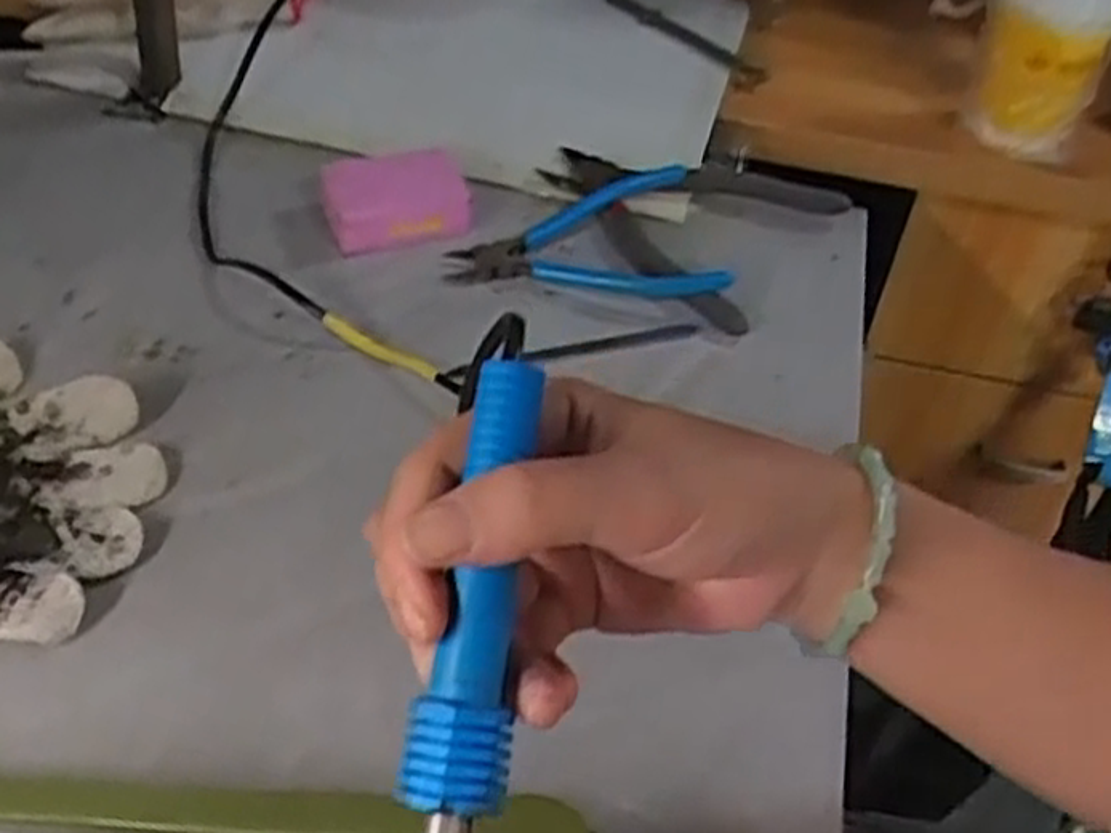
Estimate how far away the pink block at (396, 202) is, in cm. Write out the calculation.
Edges: (324, 213), (468, 187)
True size across the line of sight ≈ 8.4 cm
Apparent size = √((468 − 324)² + (213 − 187)²) = 146 px
Focal length ≈ 1160 px
Depth = focal length × true size / apparent size = 1160 × 8.4 / 146 = 66.7 cm
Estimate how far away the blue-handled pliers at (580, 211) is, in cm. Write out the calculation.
Edges: (447, 255), (733, 281)
True size across the line of sight ≈ 16.2 cm
Apparent size = √((733 − 447)² + (281 − 255)²) = 287 px
Depth = focal length × true size / apparent size = 1160 × 16.2 / 287 = 65.5 cm
